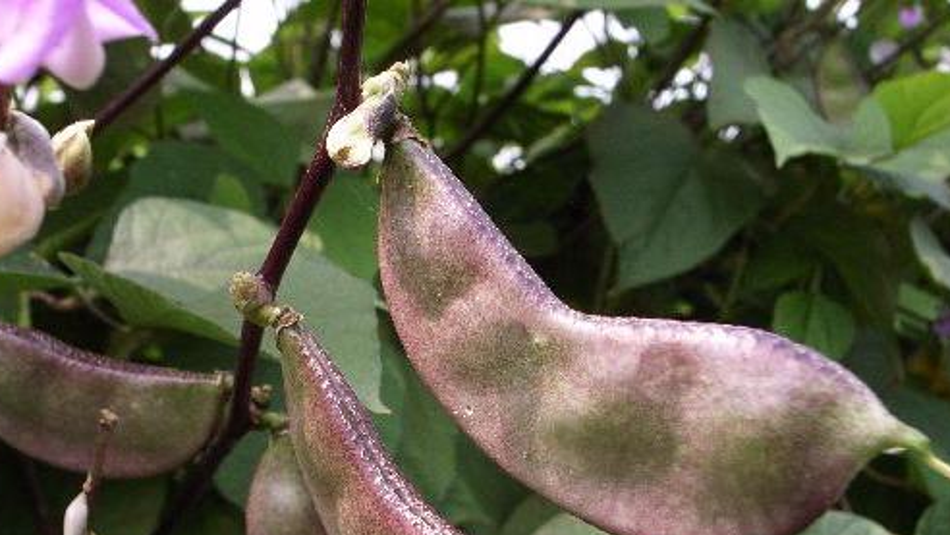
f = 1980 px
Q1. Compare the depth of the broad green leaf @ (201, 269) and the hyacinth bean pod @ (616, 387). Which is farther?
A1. the broad green leaf

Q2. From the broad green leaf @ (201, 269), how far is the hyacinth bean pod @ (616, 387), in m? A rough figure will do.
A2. 0.12 m

